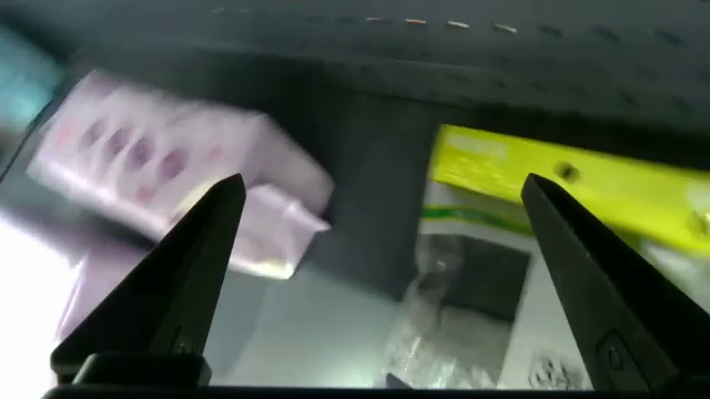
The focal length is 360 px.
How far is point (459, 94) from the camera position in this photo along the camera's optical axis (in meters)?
0.28

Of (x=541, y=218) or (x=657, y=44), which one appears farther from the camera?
(x=657, y=44)

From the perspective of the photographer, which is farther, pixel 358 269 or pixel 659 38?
pixel 358 269

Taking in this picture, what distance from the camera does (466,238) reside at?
0.22 metres

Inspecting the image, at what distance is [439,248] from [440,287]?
0.96 inches

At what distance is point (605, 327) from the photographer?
79 millimetres

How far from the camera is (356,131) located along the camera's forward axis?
313 mm

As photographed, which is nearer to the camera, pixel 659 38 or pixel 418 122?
pixel 659 38

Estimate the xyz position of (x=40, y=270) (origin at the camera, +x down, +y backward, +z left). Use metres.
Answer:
(0.047, -0.244, 0.209)

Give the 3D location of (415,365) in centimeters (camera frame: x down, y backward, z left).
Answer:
(9.1, -20.0, -3.5)

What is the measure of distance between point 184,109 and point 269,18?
10.7 centimetres

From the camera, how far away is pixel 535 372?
0.579ft

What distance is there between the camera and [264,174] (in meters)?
0.23

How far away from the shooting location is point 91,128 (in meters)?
0.29

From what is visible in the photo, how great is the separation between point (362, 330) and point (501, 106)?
0.19 meters

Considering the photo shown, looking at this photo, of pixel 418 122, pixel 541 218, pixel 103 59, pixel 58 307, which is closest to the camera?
pixel 541 218

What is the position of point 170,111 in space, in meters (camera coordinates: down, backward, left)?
(-0.065, -0.262, 0.131)

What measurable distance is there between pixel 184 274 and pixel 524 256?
177 millimetres

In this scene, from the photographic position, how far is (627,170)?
193mm

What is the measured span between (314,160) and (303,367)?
166mm

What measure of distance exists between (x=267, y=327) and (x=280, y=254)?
0.193ft

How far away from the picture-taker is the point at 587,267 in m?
0.09

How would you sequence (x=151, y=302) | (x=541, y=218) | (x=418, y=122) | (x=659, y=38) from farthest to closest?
(x=418, y=122)
(x=659, y=38)
(x=541, y=218)
(x=151, y=302)
